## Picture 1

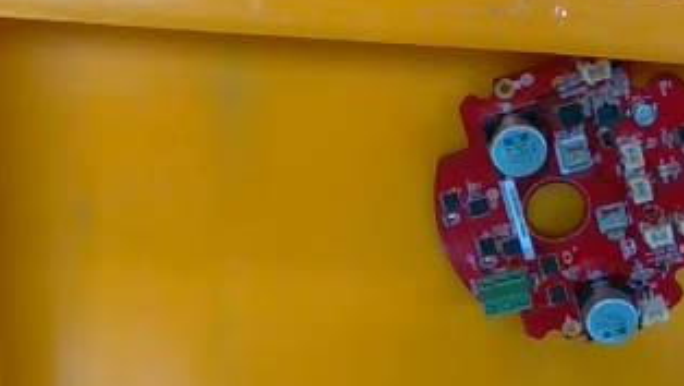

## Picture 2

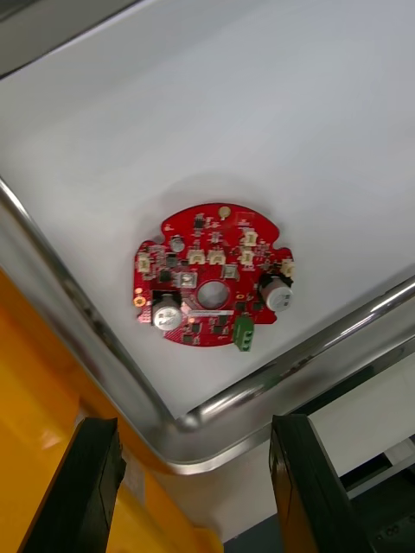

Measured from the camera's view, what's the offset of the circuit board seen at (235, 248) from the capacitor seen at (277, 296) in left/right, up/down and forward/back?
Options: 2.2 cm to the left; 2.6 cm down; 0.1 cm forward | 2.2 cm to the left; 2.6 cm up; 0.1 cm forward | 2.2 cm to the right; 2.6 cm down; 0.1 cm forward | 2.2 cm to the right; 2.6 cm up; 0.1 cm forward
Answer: 2.2 cm to the left; 2.6 cm up; 0.1 cm forward
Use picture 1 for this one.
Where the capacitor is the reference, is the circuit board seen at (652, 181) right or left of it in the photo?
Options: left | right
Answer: right
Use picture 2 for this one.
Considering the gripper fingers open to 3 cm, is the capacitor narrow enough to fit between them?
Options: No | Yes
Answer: Yes
